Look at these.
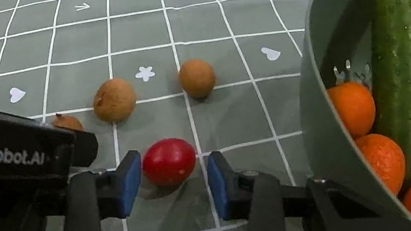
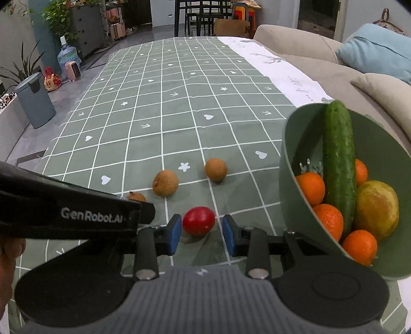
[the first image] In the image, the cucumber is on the right.
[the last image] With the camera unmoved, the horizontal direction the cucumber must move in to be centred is left.
